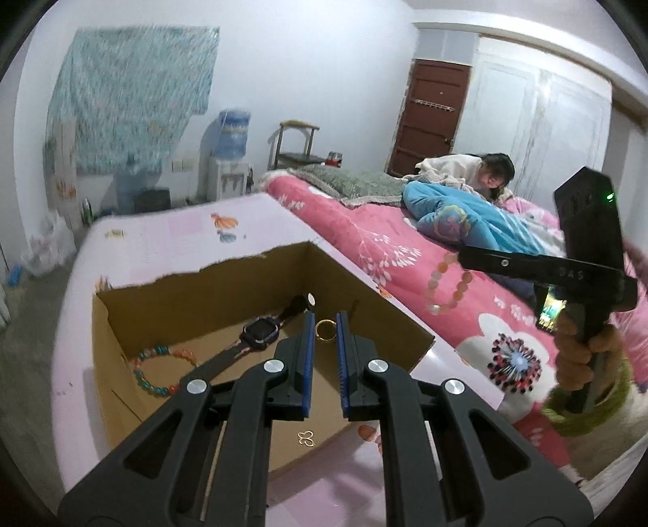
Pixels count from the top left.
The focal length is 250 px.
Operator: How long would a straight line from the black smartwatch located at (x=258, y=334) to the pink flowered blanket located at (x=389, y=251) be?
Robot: 13.9 in
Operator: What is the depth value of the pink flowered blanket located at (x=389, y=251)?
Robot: 21.7 in
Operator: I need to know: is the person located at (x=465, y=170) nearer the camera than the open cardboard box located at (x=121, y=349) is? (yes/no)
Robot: no
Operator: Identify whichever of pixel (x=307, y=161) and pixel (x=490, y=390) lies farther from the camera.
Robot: pixel (x=307, y=161)
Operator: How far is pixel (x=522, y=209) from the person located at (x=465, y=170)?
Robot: 18.1 in
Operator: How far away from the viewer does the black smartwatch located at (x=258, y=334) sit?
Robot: 12.3 in
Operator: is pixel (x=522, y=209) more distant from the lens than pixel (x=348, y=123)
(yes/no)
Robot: no
